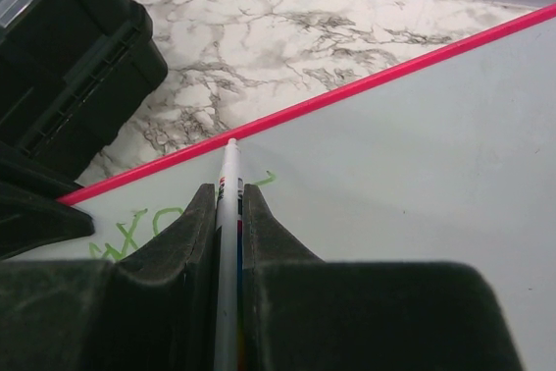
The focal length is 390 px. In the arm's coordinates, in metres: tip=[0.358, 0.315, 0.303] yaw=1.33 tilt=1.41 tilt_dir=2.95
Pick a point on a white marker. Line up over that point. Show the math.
White marker: pixel (225, 347)
Going straight down, the gripper lands at: (233, 194)
Error right in the picture ≈ 0.010 m, after correcting for the viewing angle (in raw pixels, the point is left of the landing spot)
Error up in the picture ≈ -0.054 m
Picture right, in the arm's axes = (cos(yaw), sin(yaw)) = (cos(1.33), sin(1.33)) = (0.238, 0.971)
Picture up, in the arm's axes = (-sin(yaw), cos(yaw)) = (-0.971, 0.238)
Move = error right * picture right + error up * picture up = 0.010 * (0.238, 0.971) + (-0.054) * (-0.971, 0.238) = (0.055, -0.003) m
Target = tip + move = (0.358, 0.315) + (0.055, -0.003) = (0.413, 0.312) m
Length of the move = sqrt(0.055^2 + (-0.003)^2) = 0.055 m
Already lined up (within 0.02 m)? 0.055 >= 0.02, so no
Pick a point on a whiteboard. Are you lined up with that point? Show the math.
Whiteboard: pixel (434, 165)
Going straight down, the gripper lands at: (233, 194)
Error right in the picture ≈ 0.093 m
Error up in the picture ≈ 0.039 m
Picture right, in the arm's axes = (cos(yaw), sin(yaw)) = (cos(1.33), sin(1.33)) = (0.238, 0.971)
Picture up, in the arm's axes = (-sin(yaw), cos(yaw)) = (-0.971, 0.238)
Move = error right * picture right + error up * picture up = 0.093 * (0.238, 0.971) + 0.039 * (-0.971, 0.238) = (-0.016, 0.100) m
Target = tip + move = (0.358, 0.315) + (-0.016, 0.100) = (0.342, 0.415) m
Length of the move = sqrt((-0.016)^2 + 0.100^2) = 0.101 m
Lined up (within 0.02 m)? 0.101 >= 0.02, so no
